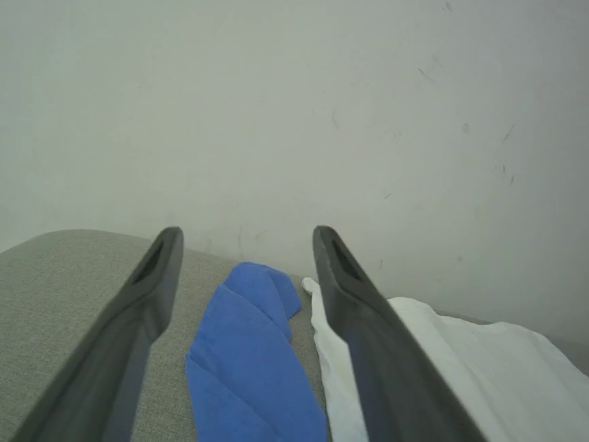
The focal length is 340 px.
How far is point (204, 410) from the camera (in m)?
0.234
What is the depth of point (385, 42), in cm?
48.4
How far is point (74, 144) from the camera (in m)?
0.614
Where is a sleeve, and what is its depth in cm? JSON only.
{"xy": [251, 353], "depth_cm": 29.0}
